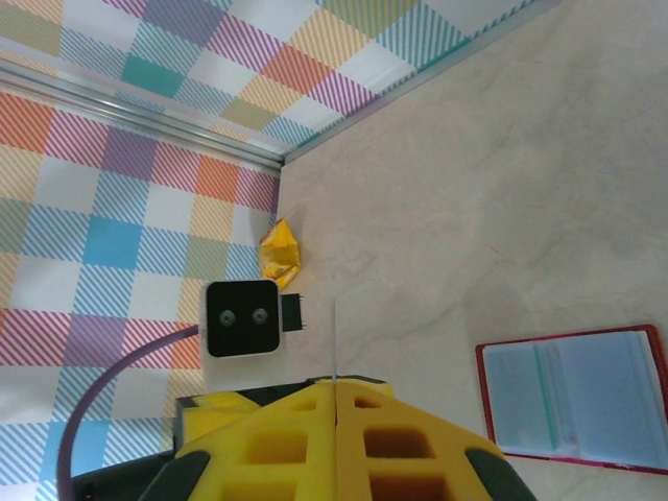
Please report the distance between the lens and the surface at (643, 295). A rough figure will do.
320 millimeters

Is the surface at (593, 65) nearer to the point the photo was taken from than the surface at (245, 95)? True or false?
true

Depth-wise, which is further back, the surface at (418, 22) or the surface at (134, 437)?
the surface at (134, 437)

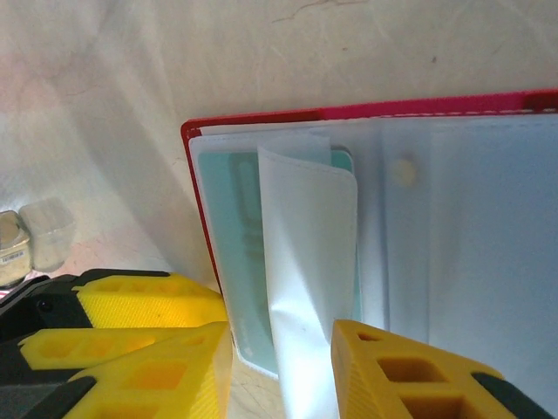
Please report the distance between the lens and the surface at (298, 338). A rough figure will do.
103 millimeters

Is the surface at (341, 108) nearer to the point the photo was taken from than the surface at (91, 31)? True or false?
true

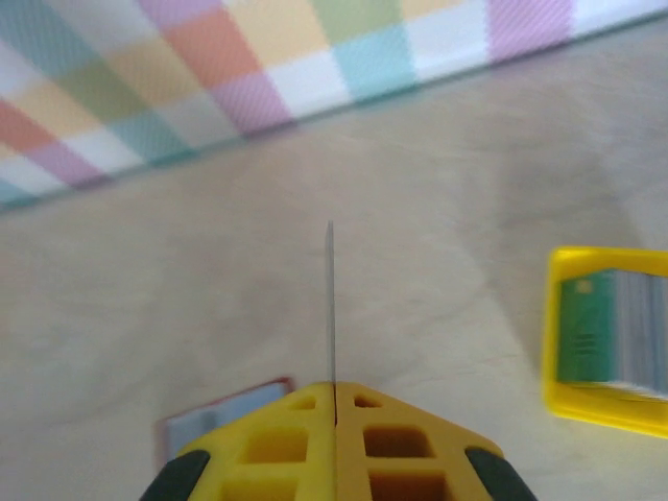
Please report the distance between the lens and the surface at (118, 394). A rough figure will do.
480 millimeters

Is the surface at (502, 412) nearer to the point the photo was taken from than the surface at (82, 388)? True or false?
true

